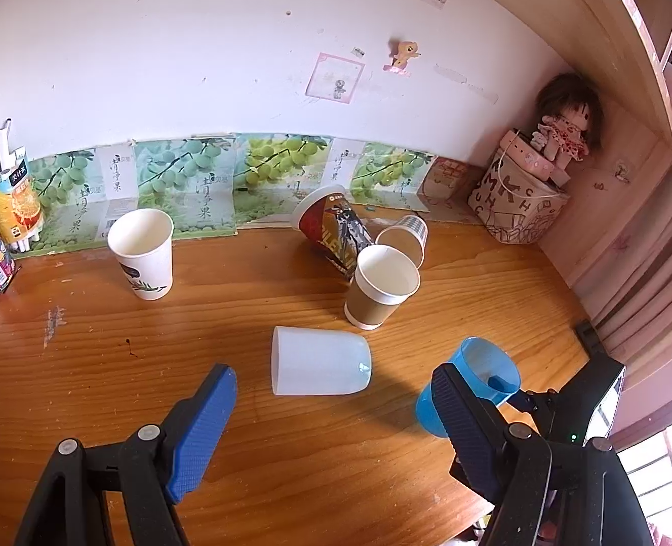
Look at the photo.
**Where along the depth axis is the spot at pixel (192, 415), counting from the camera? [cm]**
Approximately 7.9 cm.

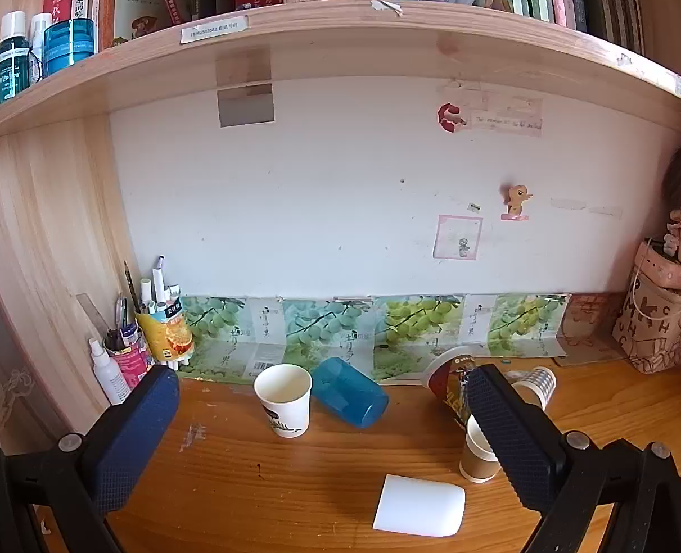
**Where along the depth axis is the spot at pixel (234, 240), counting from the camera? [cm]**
Approximately 53.0 cm.

